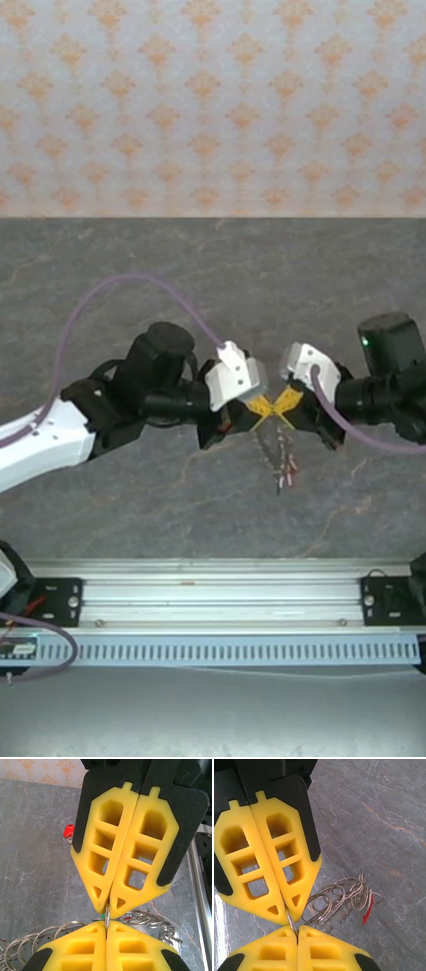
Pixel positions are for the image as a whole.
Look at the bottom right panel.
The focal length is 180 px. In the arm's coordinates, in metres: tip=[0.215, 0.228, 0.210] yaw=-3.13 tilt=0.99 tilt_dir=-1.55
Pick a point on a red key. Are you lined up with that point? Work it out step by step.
Red key: pixel (368, 913)
Spot straight below the gripper: (302, 959)
Offset right in the picture ≈ 0.107 m
Offset up in the picture ≈ 0.065 m
Picture right, in the arm's axes = (cos(yaw), sin(yaw)) = (cos(-3.13), sin(-3.13)) = (-1.000, -0.012)
Picture up, in the arm's axes = (-sin(yaw), cos(yaw)) = (0.012, -1.000)
Move = offset right × picture right + offset up × picture up = 0.107 × (-1.000, -0.012) + 0.065 × (0.012, -1.000) = (-0.106, -0.066) m
Goal = tip + move = (0.215, 0.228) + (-0.106, -0.066) = (0.109, 0.162) m
Length of the move = √((-0.106)² + (-0.066)²) = 0.125 m
Lined up (within 0.02 m)? 0.125 ≥ 0.02, so no
